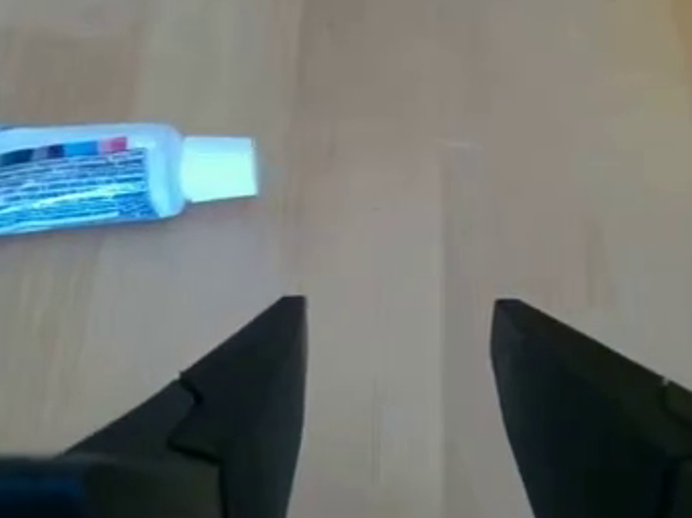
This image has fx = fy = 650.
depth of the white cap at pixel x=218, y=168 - 16.9 cm.
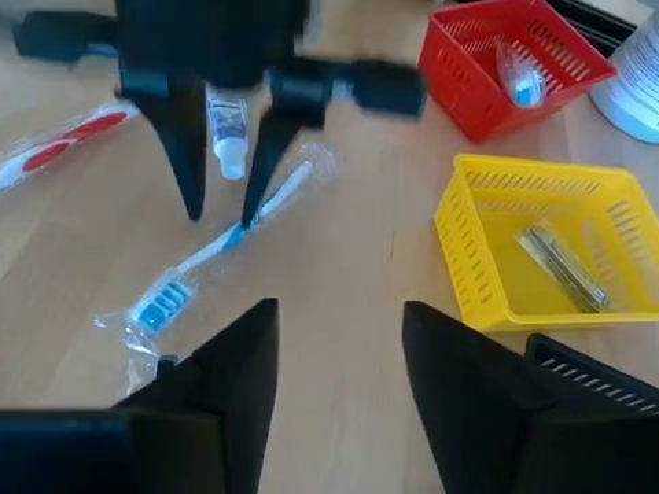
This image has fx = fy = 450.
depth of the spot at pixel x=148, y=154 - 28.7 cm.
